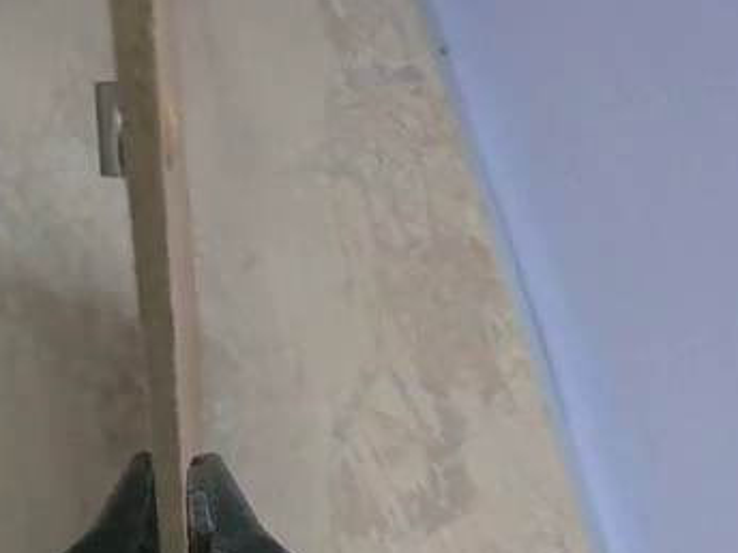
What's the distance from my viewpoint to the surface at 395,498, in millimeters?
~513 millimeters
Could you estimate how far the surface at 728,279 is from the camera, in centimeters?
~55.6 centimeters
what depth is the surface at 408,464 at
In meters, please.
~0.528 meters
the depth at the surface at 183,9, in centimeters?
~56.4 centimeters
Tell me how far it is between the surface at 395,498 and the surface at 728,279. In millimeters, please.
~218 millimeters
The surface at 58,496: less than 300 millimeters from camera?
No
